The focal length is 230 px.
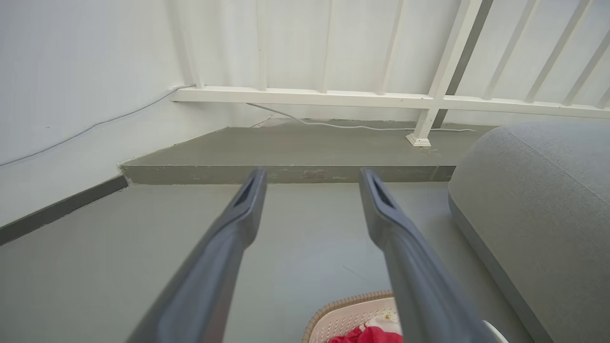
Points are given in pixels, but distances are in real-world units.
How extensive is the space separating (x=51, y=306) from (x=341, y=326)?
1.868 feet

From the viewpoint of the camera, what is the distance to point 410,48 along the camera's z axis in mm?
899

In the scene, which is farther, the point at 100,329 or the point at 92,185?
the point at 92,185

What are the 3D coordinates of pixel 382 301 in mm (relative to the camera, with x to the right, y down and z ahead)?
(130, 226, 375)

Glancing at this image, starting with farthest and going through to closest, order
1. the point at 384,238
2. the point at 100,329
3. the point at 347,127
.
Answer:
the point at 347,127 > the point at 100,329 > the point at 384,238

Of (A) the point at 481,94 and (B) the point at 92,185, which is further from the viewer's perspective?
(A) the point at 481,94

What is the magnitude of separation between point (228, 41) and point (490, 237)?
0.896m

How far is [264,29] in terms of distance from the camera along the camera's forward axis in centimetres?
62.1

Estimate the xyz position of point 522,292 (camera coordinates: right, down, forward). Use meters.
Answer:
(0.411, 0.242, 0.411)

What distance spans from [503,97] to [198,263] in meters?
1.186

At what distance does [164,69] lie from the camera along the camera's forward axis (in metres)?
0.645

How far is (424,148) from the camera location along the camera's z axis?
86.3 centimetres

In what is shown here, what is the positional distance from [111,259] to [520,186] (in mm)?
879

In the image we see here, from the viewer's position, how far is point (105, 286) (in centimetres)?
47.3

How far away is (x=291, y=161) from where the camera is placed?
748 mm

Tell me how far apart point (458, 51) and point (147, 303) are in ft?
3.390

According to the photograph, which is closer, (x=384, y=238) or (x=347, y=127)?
(x=384, y=238)

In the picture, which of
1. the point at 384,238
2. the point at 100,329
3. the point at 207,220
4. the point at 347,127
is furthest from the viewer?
the point at 347,127

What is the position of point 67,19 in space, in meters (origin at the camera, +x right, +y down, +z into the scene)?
(-0.489, -0.300, 0.453)

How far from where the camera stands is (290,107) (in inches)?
37.93

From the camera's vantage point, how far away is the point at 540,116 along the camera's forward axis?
2.867ft

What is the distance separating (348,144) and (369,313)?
0.569m

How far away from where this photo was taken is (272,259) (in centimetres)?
55.0
